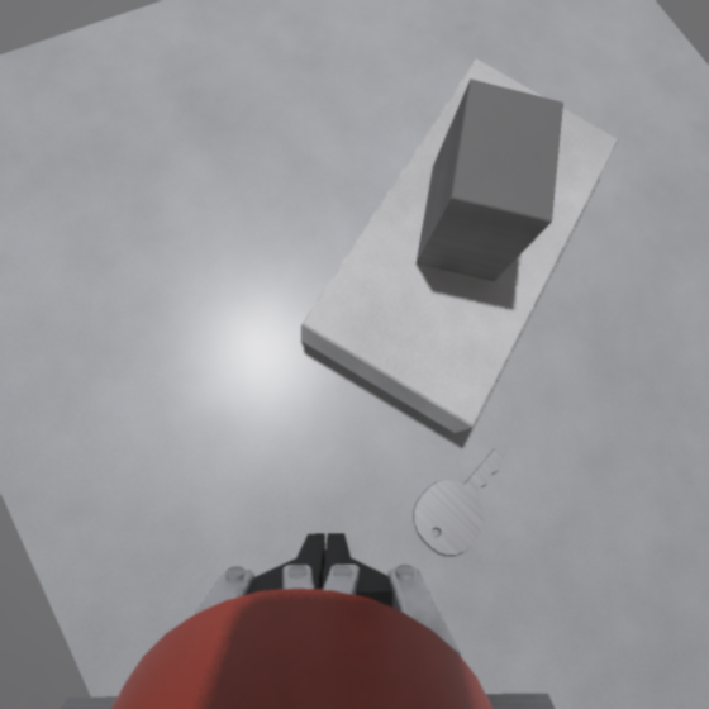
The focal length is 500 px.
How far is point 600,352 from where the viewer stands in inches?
9.09

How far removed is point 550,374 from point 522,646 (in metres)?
0.112

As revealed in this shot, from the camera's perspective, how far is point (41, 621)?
18.0 centimetres

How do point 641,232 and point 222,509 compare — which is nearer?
point 222,509

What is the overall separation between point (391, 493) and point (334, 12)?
245mm

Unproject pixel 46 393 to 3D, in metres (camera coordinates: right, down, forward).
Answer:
(-0.123, 0.015, 0.199)

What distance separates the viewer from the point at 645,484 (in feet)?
0.714

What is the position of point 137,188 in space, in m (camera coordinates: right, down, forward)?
(-0.098, -0.075, 0.225)

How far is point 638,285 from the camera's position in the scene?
24.2cm

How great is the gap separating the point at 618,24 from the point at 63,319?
0.329 m

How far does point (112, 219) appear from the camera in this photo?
0.220 meters

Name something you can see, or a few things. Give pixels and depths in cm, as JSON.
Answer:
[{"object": "block", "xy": [491, 181], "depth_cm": 16.0}, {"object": "box", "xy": [437, 312], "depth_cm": 20.0}]

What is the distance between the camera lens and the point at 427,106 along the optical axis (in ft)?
0.834

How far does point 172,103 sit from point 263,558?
210 millimetres

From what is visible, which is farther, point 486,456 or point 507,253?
point 486,456

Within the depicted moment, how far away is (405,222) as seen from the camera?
0.209 metres

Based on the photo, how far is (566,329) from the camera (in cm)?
23.2

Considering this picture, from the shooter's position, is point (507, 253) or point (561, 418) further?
point (561, 418)
